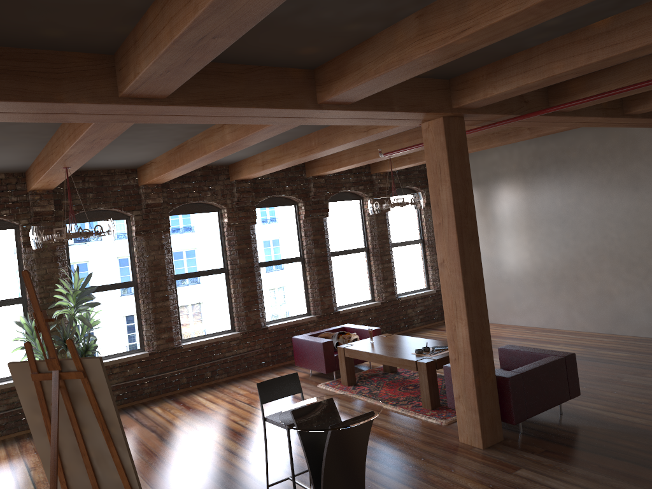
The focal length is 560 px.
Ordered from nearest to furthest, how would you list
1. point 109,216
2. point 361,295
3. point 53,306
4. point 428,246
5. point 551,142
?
point 53,306 → point 109,216 → point 551,142 → point 361,295 → point 428,246

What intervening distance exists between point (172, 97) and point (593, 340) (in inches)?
299

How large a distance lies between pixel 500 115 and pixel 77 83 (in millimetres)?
3882

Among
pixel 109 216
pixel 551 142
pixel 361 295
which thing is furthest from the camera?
pixel 361 295

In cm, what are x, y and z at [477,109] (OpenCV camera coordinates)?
(143, -103, 531)

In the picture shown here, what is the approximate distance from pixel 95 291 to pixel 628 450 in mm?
6784

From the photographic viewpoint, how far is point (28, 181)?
23.9ft

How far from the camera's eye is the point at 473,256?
5.29m

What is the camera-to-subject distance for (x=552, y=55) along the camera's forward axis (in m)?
4.24

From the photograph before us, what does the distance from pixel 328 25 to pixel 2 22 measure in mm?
1743

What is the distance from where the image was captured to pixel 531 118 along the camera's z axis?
594cm

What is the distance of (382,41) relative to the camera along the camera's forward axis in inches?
142

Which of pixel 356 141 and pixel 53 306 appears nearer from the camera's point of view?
pixel 356 141

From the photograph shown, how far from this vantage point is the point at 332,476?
12.4 ft

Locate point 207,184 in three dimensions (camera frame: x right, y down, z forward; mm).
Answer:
(-1870, -540, 8931)

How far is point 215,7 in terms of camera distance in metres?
2.31

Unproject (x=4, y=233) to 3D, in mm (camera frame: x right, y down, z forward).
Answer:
(-4293, 199, 7523)

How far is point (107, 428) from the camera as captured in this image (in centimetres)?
352

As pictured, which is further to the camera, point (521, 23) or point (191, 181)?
point (191, 181)

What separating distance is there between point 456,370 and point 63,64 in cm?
417

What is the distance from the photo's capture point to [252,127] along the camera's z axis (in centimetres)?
519

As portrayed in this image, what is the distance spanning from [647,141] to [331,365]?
5627mm

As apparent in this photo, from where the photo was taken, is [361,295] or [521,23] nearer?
[521,23]
